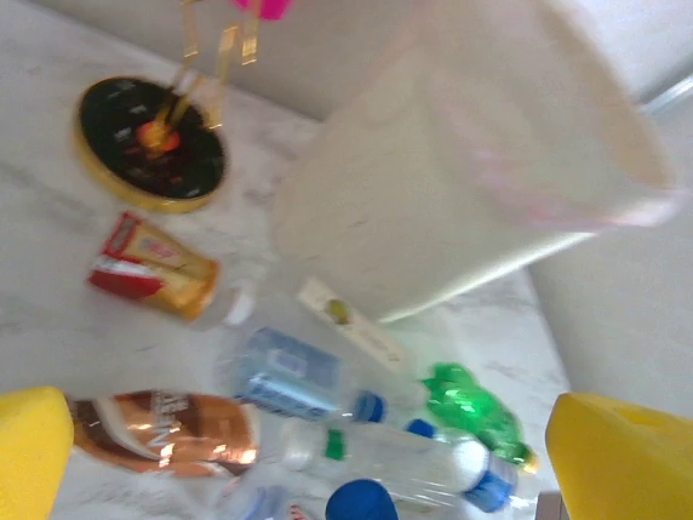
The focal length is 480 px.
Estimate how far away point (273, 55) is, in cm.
59.8
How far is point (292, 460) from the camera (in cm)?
37.9
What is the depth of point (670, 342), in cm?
68.2
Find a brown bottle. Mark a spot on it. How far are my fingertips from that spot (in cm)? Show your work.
Where the fingertips would meet: at (308, 415), depth ≈ 9.5 cm
Brown bottle: at (188, 435), depth ≈ 31.2 cm
Forward = object depth - fingertip depth = 31.2 - 9.5 = 21.7 cm
Right of the fingertips ≈ -7.7 cm
Down from the fingertips ≈ 8.2 cm
Total distance = √(forward² + right² + down²) = √(21.7² + (-7.7)² + 8.2²) = 24.4 cm
